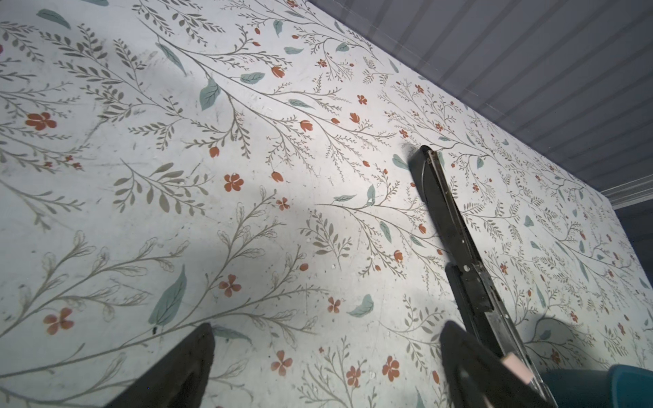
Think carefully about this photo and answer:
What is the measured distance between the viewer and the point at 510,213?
36.4cm

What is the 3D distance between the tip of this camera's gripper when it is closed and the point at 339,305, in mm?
105

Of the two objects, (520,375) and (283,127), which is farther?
(283,127)

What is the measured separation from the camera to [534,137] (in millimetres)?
536

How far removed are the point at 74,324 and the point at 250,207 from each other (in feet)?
0.39

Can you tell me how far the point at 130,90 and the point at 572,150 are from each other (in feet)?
2.71

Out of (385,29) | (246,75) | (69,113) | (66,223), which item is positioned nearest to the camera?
(66,223)

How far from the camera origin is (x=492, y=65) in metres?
0.43

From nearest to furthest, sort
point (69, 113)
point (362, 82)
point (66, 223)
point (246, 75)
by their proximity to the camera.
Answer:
point (66, 223) < point (69, 113) < point (246, 75) < point (362, 82)

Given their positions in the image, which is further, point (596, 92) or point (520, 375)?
point (596, 92)

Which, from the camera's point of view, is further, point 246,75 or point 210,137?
point 246,75

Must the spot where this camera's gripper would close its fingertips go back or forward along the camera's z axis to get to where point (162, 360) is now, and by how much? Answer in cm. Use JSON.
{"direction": "back", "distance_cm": 2.2}

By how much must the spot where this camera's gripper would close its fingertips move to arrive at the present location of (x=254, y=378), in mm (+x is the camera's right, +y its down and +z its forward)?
(-47, 57, 57)

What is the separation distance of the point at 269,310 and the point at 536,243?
1.374ft

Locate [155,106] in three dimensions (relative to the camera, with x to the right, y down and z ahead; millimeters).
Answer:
(-146, -77, 195)

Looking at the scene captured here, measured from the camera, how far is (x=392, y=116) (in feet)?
1.09

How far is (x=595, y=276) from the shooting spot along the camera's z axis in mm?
396

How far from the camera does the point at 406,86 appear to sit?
38.3 centimetres

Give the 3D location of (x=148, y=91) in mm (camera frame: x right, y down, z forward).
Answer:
(-154, -91, 197)

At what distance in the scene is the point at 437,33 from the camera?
0.41 metres

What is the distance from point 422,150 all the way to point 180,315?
285 mm

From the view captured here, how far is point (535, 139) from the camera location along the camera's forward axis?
53.7cm

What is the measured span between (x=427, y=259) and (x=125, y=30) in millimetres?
365

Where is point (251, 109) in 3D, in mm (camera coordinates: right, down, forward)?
(-77, -90, 235)

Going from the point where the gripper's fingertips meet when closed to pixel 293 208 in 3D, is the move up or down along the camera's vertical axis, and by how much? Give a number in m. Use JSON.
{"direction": "up", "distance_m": 0.047}

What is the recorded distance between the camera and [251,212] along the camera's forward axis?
194mm

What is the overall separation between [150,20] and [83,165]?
0.16 metres
